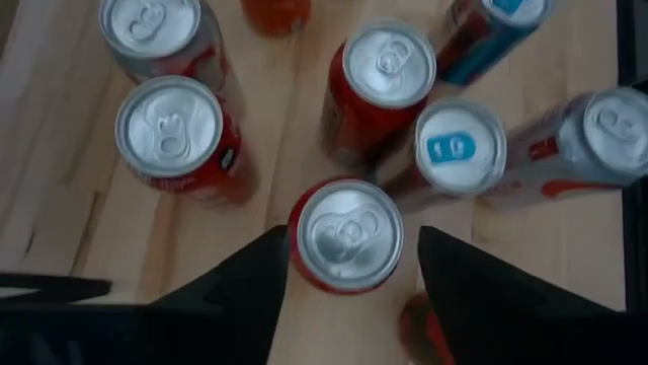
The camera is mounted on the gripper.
What's the camera's distance to the red cola can at (163, 34)? Roughly is fine.
0.18 metres
Calculate the gripper-frame translation, excluding approach, that aligns the gripper with the red cola can at (163, 34). Roughly is fine.
0.10 metres left, 0.07 metres up
which direction should the robot hand go, and how much, to face the silver-topped can at (447, 167) straight on
Roughly is fine.
0.05 metres right, 0.01 metres up
Euclidean distance, fingertips → the canned beverage at (345, 223)? Roughly is fine.
0.05 metres
